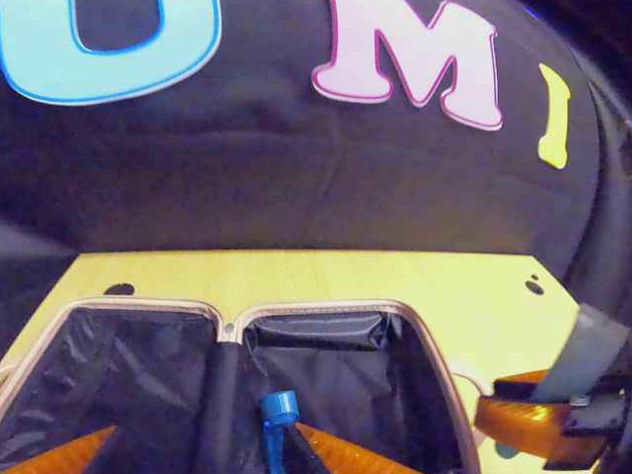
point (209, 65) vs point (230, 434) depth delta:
10.9 cm
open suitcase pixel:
(124, 302)
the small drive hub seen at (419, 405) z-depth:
not found
